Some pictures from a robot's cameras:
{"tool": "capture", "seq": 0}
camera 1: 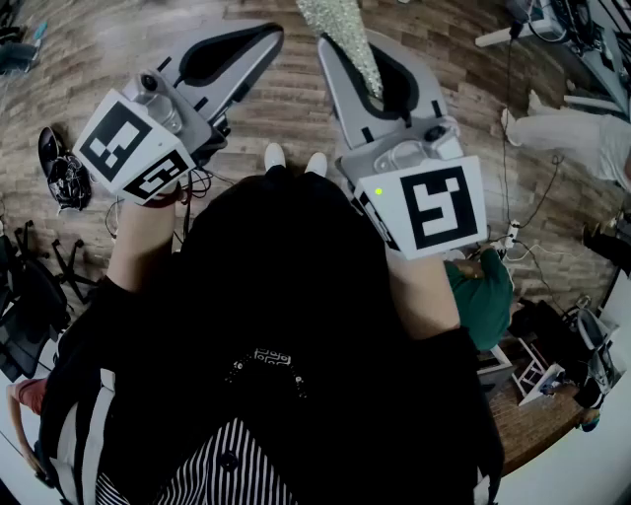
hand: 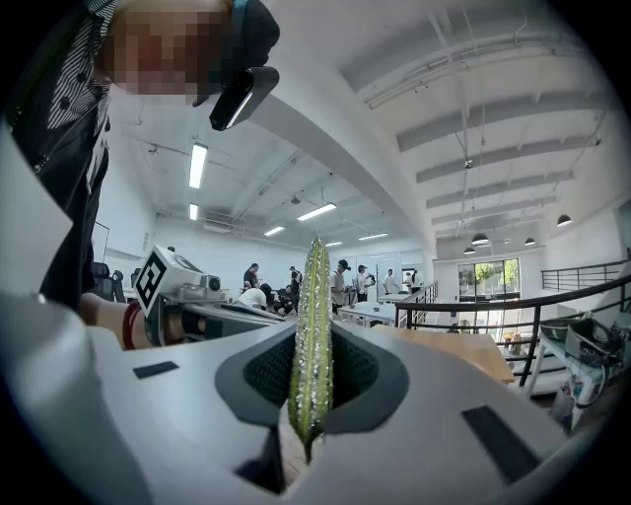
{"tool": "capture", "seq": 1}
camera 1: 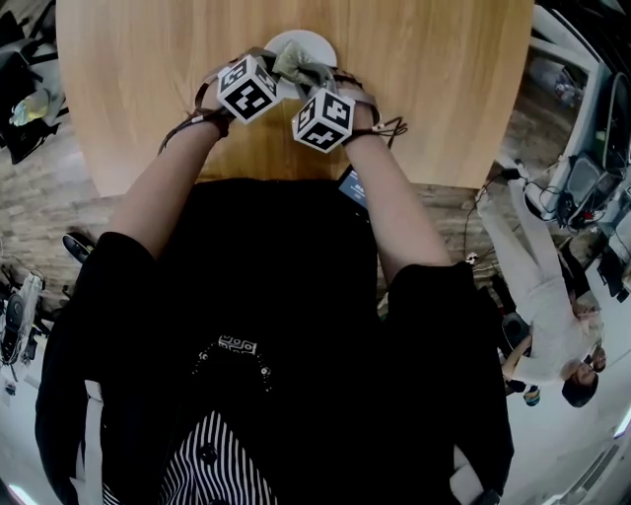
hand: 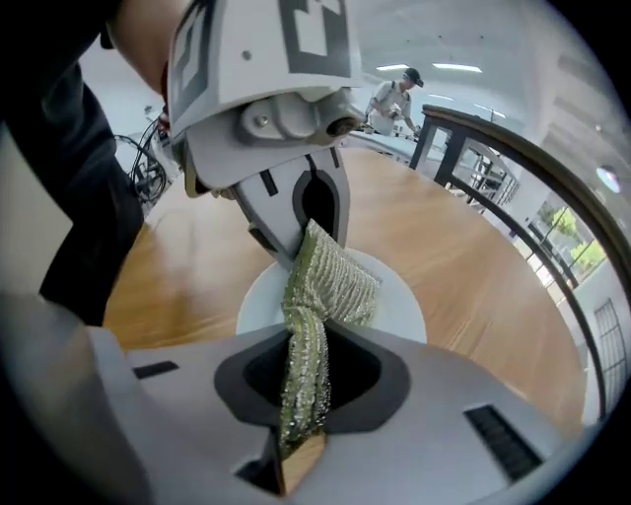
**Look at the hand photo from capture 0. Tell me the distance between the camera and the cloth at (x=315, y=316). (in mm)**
The distance from the camera to the cloth at (x=315, y=316) is 80mm.

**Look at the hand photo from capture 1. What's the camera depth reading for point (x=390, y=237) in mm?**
Looking through the camera, point (x=390, y=237) is about 202mm away.

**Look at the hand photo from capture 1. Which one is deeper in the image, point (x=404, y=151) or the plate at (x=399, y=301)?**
Of the plate at (x=399, y=301) and point (x=404, y=151), the more remote from the camera is point (x=404, y=151).

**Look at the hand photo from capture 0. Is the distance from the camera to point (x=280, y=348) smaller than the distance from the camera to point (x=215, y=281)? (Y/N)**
Y

